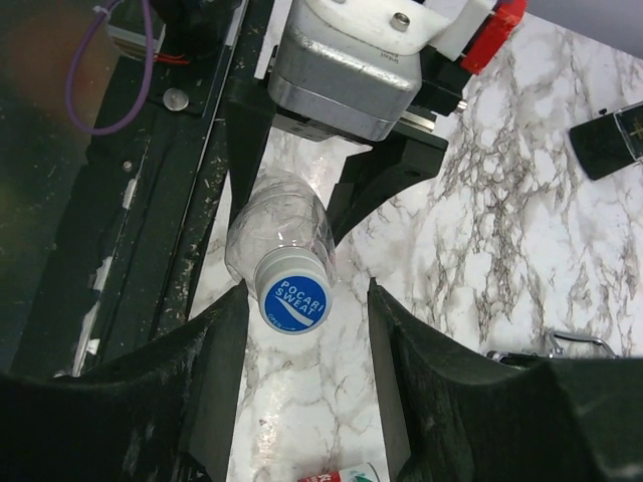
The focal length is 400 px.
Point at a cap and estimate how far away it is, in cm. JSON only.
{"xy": [291, 280], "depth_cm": 15.3}
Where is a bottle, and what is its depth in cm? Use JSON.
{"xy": [279, 246], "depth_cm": 17.9}
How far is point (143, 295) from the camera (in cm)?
44.5
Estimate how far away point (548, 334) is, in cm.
55.8
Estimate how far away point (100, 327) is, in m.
0.428
